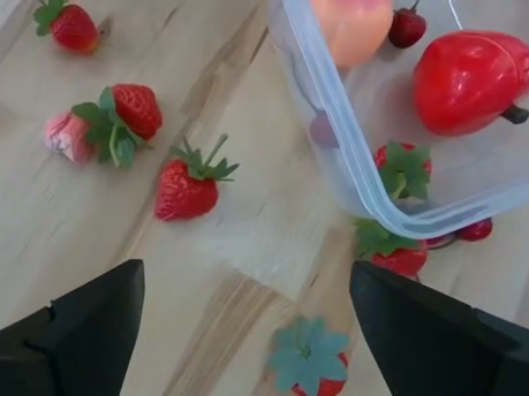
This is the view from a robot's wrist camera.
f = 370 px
Operator: State the distance between the gripper fingertips and the tupperware. [cm]
Robot: about 23.6 centimetres
Operator: What lateral and vertical jog brings the TCP onto the line toward the large red fruit at (477, 69), in cm?
Robot: 13.0 centimetres to the right; 5.9 centimetres up
Operator: How far must I push the gripper forward so the fingertips line up with the strawberry at (190, 177), in cm?
Robot: about 8.7 centimetres
Operator: How far forward of the tool tip is the red cherry at (480, 234), along the tool axis, in cm?
Robot: about 10.7 centimetres
Operator: Which way, and how far, should the hand shift sideways to be centered on the red cherry at (480, 234), in cm?
Robot: 14.7 centimetres to the right
Operator: sideways move needed to align with the strawberry at (190, 177), in cm?
Robot: 2.3 centimetres to the left
